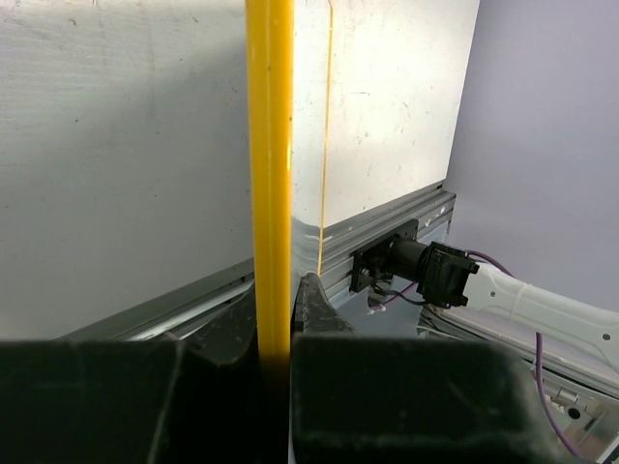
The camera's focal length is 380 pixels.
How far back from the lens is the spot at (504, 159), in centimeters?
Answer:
72.8 cm.
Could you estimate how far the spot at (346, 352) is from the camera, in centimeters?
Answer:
3.4 cm.
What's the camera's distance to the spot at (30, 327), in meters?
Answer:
0.232 m.
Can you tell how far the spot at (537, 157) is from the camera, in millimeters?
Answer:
693 mm.
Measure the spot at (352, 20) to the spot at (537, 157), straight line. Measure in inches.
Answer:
19.4 in.
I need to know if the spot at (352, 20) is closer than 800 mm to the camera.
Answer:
Yes.
